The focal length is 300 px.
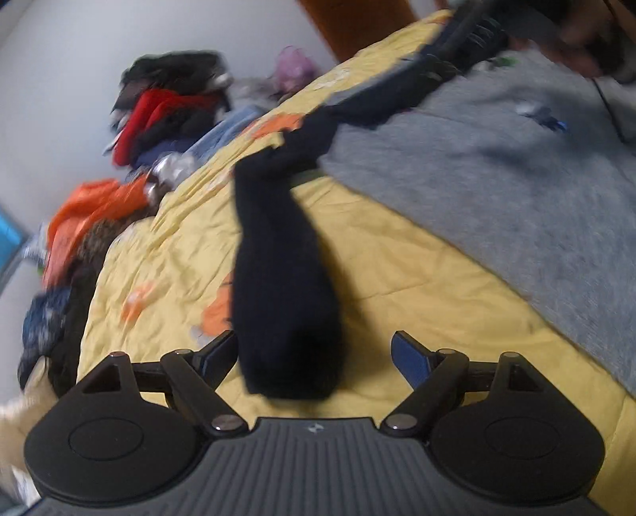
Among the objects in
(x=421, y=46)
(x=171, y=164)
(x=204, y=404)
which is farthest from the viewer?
(x=171, y=164)

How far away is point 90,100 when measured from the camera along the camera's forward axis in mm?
1575

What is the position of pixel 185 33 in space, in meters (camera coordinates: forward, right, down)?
(1.564, -0.974, -1.730)

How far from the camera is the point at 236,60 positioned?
1833mm

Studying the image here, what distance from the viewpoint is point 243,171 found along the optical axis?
32.0 cm

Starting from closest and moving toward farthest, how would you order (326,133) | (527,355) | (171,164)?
(527,355) < (326,133) < (171,164)

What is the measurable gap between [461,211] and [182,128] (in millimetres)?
1623

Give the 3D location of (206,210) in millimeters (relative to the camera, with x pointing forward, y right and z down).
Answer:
(400, -155, -77)

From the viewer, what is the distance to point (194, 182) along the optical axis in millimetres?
575

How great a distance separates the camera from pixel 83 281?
0.478 m

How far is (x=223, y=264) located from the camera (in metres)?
0.293

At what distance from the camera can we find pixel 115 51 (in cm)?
142.6

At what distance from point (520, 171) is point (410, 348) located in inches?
6.06

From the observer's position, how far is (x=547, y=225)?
0.439 ft

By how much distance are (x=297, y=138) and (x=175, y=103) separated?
143.8 cm

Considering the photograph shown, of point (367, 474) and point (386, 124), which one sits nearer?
point (367, 474)

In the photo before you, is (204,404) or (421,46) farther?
(421,46)

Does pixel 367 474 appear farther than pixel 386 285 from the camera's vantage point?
No

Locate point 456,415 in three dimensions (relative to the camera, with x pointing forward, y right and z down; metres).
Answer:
(0.057, 0.033, 0.036)

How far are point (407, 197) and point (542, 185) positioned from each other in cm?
10.1

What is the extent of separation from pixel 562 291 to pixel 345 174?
20.0 cm

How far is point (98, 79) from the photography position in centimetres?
150.7

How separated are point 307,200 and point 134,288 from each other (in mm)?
289
